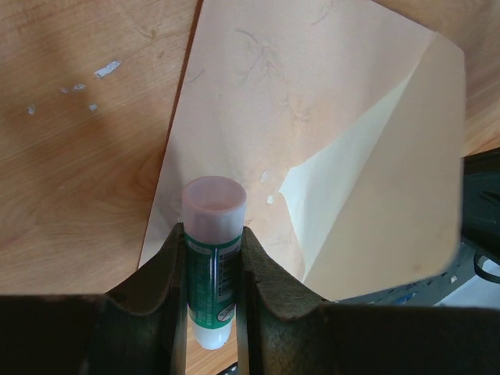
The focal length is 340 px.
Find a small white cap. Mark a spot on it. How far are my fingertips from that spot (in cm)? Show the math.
Where the fingertips would meet: pixel (214, 230), depth ≈ 14.9 cm
Small white cap: pixel (210, 337), depth ≈ 13.4 cm
Forward = object depth - fingertip depth = 13.4 - 14.9 = -1.5 cm
Right of the fingertips ≈ -0.1 cm
Down from the fingertips ≈ 4.1 cm
Straight-line distance = sqrt(forward^2 + right^2 + down^2) = sqrt((-1.5)^2 + (-0.1)^2 + 4.1^2) = 4.4 cm
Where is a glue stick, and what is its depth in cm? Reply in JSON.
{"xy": [212, 194], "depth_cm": 10.4}
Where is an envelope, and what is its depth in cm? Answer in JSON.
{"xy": [320, 109], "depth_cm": 15.1}
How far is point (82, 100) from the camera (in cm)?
10.7
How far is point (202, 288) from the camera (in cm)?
11.8
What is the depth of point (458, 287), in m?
0.353
